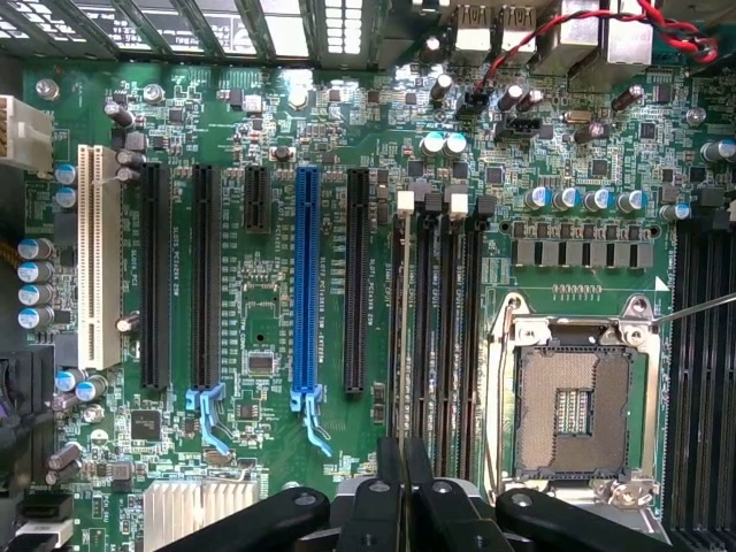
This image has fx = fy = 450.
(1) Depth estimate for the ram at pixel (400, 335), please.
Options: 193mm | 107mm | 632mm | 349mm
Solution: 193mm
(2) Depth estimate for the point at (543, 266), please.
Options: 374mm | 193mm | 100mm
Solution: 193mm
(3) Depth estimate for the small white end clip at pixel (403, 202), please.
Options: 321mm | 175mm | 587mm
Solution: 175mm
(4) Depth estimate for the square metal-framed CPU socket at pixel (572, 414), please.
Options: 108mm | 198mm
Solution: 198mm
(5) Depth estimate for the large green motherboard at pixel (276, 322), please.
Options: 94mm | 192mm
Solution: 192mm
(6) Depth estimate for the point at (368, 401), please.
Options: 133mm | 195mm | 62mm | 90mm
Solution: 195mm
